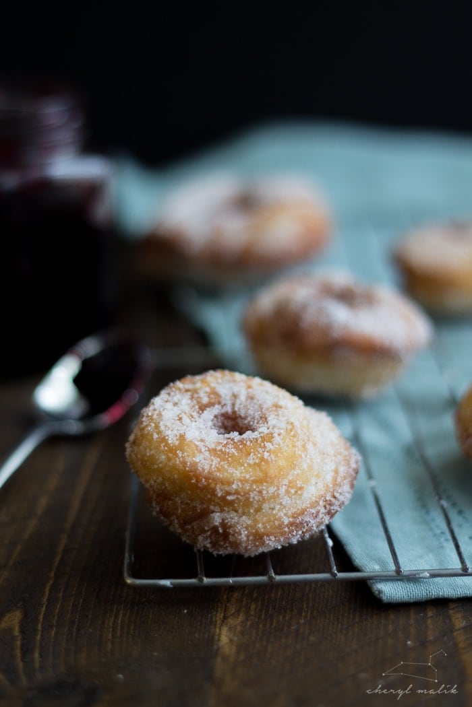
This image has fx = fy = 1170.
<question>Along the viewing direction, how far away is the sugared doughnut at column 241, row 463 (cm)? Roughly is fine.</question>
<answer>About 37 cm.</answer>
<question>Give your best guess for how wide the sugared doughnut at column 241, row 463 is. Measure in cm. Roughly is fine.</question>
<answer>About 7 cm.</answer>
